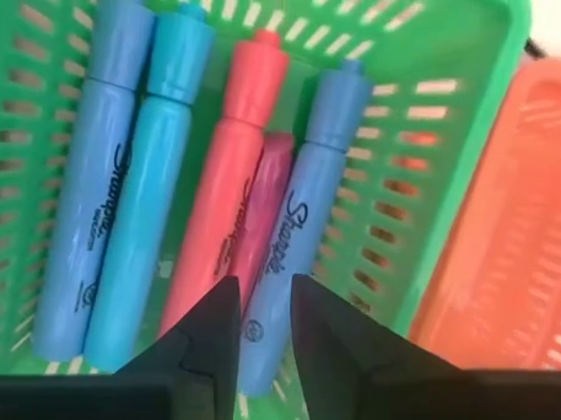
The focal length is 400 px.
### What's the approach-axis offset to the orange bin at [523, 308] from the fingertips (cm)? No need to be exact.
About 5 cm, forward only.

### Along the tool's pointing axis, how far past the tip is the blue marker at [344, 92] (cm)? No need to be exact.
About 4 cm along the axis.

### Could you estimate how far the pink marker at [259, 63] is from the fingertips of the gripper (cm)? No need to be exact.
About 7 cm.

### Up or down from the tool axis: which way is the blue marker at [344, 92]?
Move the gripper up.

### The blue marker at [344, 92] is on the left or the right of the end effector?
The blue marker at [344, 92]? right.

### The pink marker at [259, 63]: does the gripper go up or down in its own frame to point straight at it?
Shift up.

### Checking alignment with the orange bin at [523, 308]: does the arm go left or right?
From what I can see, right.

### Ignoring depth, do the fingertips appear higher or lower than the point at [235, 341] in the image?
The fingertips are higher in the image.

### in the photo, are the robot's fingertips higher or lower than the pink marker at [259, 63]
The robot's fingertips are lower in the photo.

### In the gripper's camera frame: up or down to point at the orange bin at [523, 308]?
Down, in its own frame.

